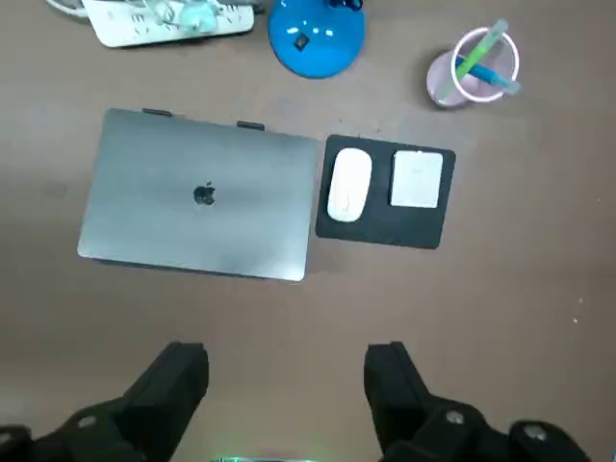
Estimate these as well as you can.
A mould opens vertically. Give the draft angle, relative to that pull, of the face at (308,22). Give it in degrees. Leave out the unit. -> 81
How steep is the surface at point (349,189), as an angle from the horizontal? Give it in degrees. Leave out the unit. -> 2
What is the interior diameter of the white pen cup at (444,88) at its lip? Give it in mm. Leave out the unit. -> 83
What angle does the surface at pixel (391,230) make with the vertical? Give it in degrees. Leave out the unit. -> 90
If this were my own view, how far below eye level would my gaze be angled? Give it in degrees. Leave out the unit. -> 78
